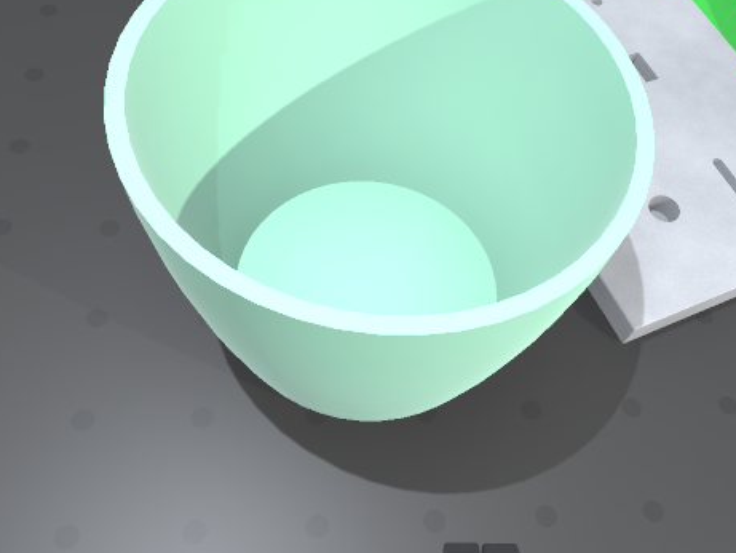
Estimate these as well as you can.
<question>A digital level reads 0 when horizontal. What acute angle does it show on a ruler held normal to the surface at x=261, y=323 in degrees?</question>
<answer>3°</answer>
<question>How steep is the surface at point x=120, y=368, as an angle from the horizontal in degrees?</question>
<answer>0°</answer>
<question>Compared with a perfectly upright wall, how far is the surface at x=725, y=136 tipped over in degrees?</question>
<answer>90°</answer>
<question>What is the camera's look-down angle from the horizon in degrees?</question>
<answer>58°</answer>
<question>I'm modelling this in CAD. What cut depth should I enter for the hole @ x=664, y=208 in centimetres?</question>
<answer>1.0 centimeters</answer>
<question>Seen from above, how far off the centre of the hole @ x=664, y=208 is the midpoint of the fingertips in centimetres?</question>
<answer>18.9 centimeters</answer>
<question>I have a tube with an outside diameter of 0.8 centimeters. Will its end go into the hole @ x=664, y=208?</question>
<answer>yes</answer>
